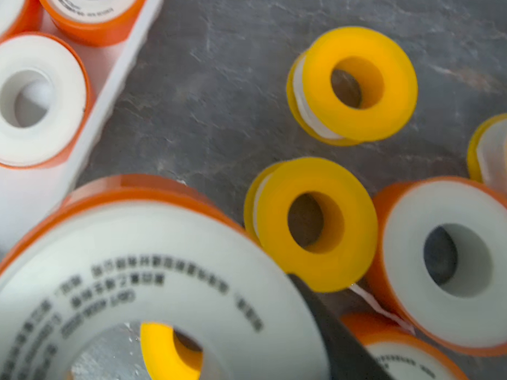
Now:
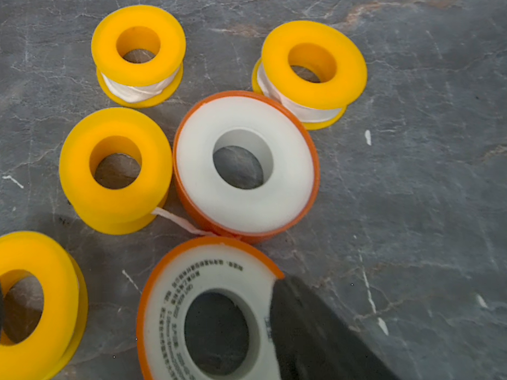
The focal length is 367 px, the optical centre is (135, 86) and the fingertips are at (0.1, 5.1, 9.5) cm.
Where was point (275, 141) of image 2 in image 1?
[501, 252]
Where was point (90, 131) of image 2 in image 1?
[293, 180]
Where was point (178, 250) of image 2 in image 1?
[372, 339]
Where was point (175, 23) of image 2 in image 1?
[406, 64]
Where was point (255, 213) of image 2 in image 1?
[458, 322]
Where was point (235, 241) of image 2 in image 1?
[433, 349]
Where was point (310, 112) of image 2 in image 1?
out of view
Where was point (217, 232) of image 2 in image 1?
[409, 326]
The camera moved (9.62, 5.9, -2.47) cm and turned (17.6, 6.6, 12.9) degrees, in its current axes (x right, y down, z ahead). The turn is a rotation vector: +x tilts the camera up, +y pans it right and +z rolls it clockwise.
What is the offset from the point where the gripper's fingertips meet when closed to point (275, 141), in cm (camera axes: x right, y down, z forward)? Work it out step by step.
Same point in image 1: (501, 252)
Lens distortion: small
Without the rotation = (501, 252) rotated by (-17.6, -6.6, -12.9) degrees = (514, 288)
Parallax in x = 514 - 275 = 239 px
Pixels from centre = 514 - 135 = 379 px
Depth = (focal length * move right - pixels from centre * move ahead) / parallax = (367 * 9.62 - 379 * (-2.47)) / 239 = (3530.54 - (-936.13)) / 239 = 4466.67 / 239 = 18.7 cm
Right of the camera ~ 7.2 cm
Down from the camera ~ 2.6 cm
From the fingertips = (right, down, depth) - fingertips = (7.2, 2.6, 18.7) - (0.1, 5.1, 9.5) = (7.1, -2.5, 9.2) cm
Between the fingers? no
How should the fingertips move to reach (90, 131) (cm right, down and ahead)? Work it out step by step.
Same point in image 1: (293, 180)
Lens distortion: small
Without the rotation = (293, 180) rotated by (-17.6, -6.6, -12.9) degrees = (292, 267)
Parallax in x = 292 - 90 = 202 px
Pixels from centre = 292 - 135 = 157 px
Depth = (focal length * move right - pixels from centre * move ahead) / parallax = (367 * 9.62 - 157 * (-2.47)) / 202 = (3530.54 - (-387.79)) / 202 = 3918.33 / 202 = 19.4 cm
Right of the camera ~ -2.3 cm
Down from the camera ~ 2.2 cm
From the fingertips = (right, down, depth) - fingertips = (-2.3, 2.2, 19.4) - (0.1, 5.1, 9.5) = (-2.4, -2.9, 9.9) cm
Between the fingers? no
